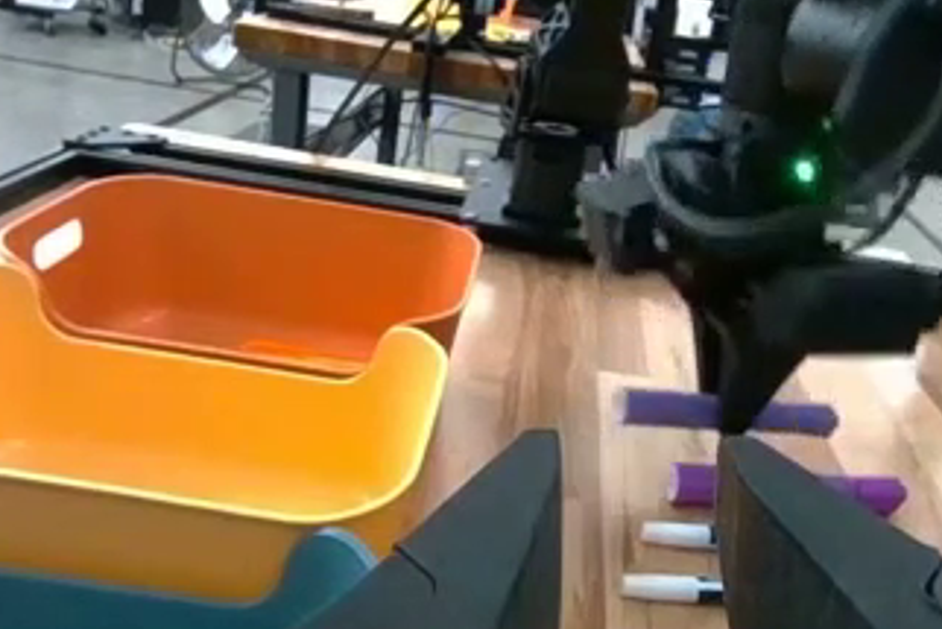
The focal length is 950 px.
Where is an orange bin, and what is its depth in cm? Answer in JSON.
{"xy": [203, 267], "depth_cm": 56.0}
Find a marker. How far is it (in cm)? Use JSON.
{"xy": [645, 586], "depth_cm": 39.8}
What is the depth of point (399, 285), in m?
0.552
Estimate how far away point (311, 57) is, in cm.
139.9
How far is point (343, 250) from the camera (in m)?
0.548
